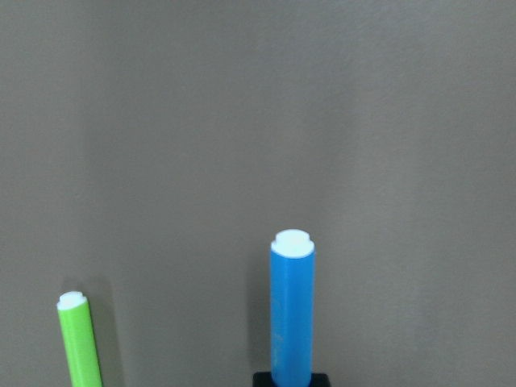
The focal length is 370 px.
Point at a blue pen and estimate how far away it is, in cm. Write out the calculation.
Pixel: (293, 249)
Edges: (271, 307), (312, 307)
Size in pixels = 312 - 271 = 41 px
True size ≈ 1.5 cm
Distance = focal length · true size / size in pixels = 370 · 1.5 / 41 = 13.5 cm
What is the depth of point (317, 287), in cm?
20.3
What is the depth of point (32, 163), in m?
0.210
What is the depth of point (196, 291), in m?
0.211
